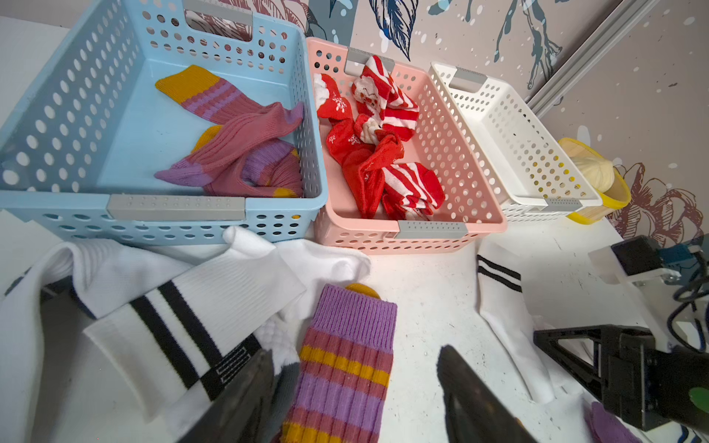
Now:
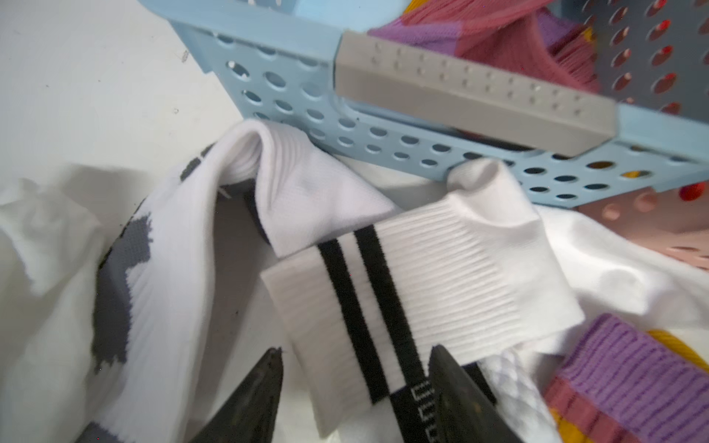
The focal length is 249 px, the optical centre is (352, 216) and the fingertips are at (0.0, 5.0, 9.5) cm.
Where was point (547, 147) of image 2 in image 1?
[231, 218]
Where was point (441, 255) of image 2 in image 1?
[221, 283]
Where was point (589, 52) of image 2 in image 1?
[296, 160]
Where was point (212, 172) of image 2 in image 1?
[34, 280]
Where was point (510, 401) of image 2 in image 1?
[267, 345]
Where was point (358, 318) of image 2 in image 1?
[168, 338]
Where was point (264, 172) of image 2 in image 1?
[77, 268]
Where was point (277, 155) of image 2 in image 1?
[86, 257]
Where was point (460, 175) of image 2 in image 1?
[225, 237]
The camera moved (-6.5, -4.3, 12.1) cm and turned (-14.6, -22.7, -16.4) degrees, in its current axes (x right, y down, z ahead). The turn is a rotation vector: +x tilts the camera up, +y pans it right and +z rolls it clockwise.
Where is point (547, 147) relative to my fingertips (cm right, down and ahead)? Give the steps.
Match in image 1: (231, 218)
Lens distortion: small
Corrected for the turn = (231, 218) rotated by (14.6, 22.7, 16.4) degrees = (347, 137)
Parallax in x = 347 - 547 = -200 px
Pixels from centre = 347 - 352 = -5 px
Depth = (focal length * move right - pixels from centre * move ahead) / parallax = (249 * (-6.5) - (-5) * 12.1) / (-200) = (-1618.5 - (-60.5)) / (-200) = -1558 / (-200) = 7.8 cm
Right of the camera: about 6.1 cm
Down from the camera: about -2.0 cm
Offset = (right, down, depth) - fingertips = (6.1, -2.0, 7.8) - (0.0, 5.0, 9.5) = (6.1, -7.0, -1.7) cm
Would closing now pinch that exact spot? no
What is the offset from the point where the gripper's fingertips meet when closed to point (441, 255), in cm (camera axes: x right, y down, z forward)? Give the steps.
Match in image 1: (221, 283)
Lens distortion: small
Corrected for the turn = (221, 283) rotated by (14.6, 22.7, 16.4) degrees = (328, 193)
Parallax in x = 328 - 441 = -113 px
Pixels from centre = 328 - 352 = -24 px
Depth = (focal length * move right - pixels from centre * move ahead) / parallax = (249 * (-6.5) - (-24) * 12.1) / (-113) = (-1618.5 - (-290.4)) / (-113) = -1328.1 / (-113) = 11.8 cm
Right of the camera = (x - centre x) * depth / focal length = (441 - 352) * 11.8 / 249 = 4.2 cm
Down from the camera = (y - centre y) * depth / focal length = (255 - 216) * 11.8 / 249 = 1.8 cm
Offset = (right, down, depth) - fingertips = (4.2, 1.8, 11.8) - (0.0, 5.0, 9.5) = (4.2, -3.2, 2.3) cm
Would closing now pinch that exact spot? no
